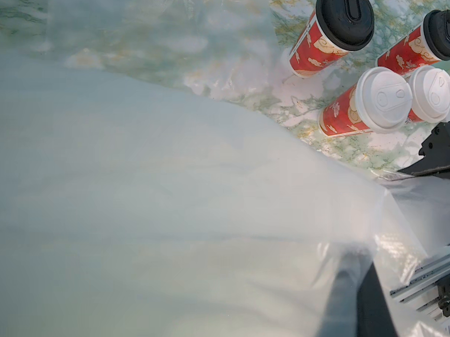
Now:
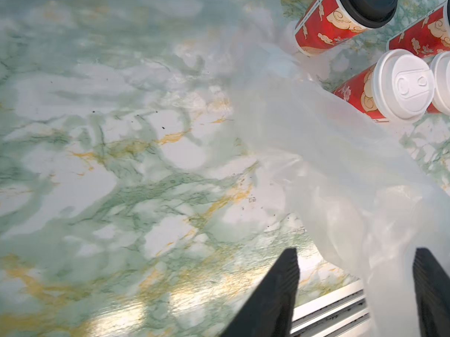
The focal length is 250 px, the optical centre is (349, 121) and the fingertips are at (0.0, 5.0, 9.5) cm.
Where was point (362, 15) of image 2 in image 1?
[342, 41]
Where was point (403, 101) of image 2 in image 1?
[384, 112]
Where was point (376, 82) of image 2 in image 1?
[358, 98]
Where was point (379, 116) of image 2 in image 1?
[364, 127]
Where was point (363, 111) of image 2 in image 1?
[350, 124]
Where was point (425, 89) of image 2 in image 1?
[403, 100]
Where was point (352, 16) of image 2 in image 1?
[334, 42]
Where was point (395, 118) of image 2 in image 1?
[378, 128]
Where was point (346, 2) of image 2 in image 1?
[327, 31]
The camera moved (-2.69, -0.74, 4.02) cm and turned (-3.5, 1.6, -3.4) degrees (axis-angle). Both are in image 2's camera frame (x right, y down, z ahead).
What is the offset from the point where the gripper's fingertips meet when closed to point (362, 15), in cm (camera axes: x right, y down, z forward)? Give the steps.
In image 1: (342, 41)
Lens distortion: small
Without the rotation = (342, 41) rotated by (3.5, -1.6, 3.4) degrees = (340, 23)
Disparity in x = 340 - 362 = -22 px
Pixels from centre = 340 - 349 = -9 px
Depth = (focal length · move right - pixels from centre · move ahead) / disparity = (250 · (-2.69) - (-9) · 4.02) / (-22) = (-672.5 - (-36.18)) / (-22) = -636.32 / (-22) = 28.9 cm
Right of the camera ≈ 1.4 cm
Down from the camera ≈ -11.5 cm
Offset = (right, down, depth) - fingertips = (1.4, -11.5, 28.9) - (0.0, 5.0, 9.5) = (1.4, -16.5, 19.4) cm
Is that point where the fingertips would close? no
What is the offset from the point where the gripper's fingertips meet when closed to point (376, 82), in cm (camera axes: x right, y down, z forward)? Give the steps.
In image 1: (358, 98)
Lens distortion: small
Without the rotation = (358, 98) rotated by (3.5, -1.6, 3.4) degrees = (353, 83)
Disparity in x = 353 - 376 = -23 px
Pixels from centre = 353 - 349 = 4 px
Depth = (focal length · move right - pixels from centre · move ahead) / disparity = (250 · (-2.69) - 4 · 4.02) / (-23) = (-672.5 - 16.08) / (-23) = -688.58 / (-23) = 29.9 cm
Right of the camera ≈ 3.2 cm
Down from the camera ≈ -4.3 cm
Offset = (right, down, depth) - fingertips = (3.2, -4.3, 29.9) - (0.0, 5.0, 9.5) = (3.2, -9.3, 20.4) cm
Is that point where the fingertips would close? no
